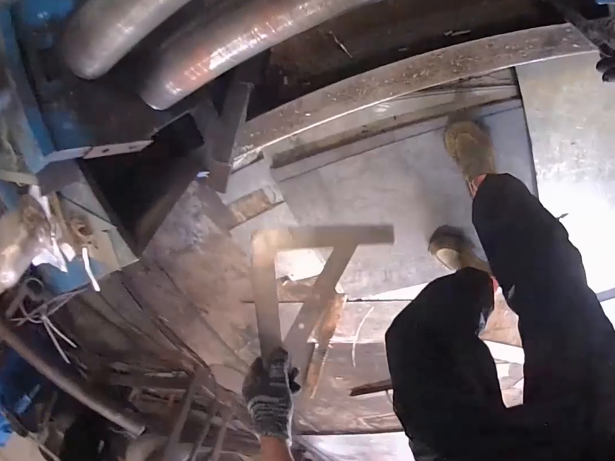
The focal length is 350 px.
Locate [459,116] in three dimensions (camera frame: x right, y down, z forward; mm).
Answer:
(355, -282, 757)

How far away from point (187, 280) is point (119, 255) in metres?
0.77

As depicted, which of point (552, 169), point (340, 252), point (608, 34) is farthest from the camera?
point (552, 169)

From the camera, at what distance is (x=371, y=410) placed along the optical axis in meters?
1.76

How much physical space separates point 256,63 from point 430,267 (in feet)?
2.55

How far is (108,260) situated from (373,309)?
0.95 meters

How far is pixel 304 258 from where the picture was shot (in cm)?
126.5

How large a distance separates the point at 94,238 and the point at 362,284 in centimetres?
85.4

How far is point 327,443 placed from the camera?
2227 millimetres

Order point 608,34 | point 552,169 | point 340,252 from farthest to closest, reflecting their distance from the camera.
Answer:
1. point 552,169
2. point 340,252
3. point 608,34

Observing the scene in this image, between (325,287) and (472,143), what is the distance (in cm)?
50.1

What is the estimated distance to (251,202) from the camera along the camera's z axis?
1.15 metres

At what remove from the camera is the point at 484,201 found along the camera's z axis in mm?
637

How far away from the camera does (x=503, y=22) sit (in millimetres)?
642

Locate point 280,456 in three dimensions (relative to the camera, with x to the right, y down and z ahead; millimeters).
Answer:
(-65, 335, 450)

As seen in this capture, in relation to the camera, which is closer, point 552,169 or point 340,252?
point 340,252

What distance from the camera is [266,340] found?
58.1cm

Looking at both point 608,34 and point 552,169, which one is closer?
point 608,34

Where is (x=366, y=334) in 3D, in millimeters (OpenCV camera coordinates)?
(228, 421, 1359)

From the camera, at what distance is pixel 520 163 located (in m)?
0.75

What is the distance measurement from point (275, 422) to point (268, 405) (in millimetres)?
29

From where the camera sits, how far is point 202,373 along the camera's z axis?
6.153 ft
